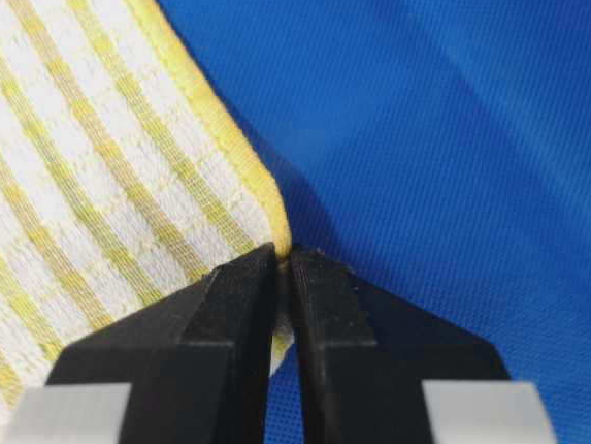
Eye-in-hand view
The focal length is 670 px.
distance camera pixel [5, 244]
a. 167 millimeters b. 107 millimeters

a.

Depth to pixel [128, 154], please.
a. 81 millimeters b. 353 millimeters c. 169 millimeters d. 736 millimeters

c.

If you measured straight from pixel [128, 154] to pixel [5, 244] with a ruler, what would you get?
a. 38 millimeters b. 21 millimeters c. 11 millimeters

a.

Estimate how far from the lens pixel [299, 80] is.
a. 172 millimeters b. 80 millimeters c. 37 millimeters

a.

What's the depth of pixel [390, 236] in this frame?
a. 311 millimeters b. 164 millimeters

b.

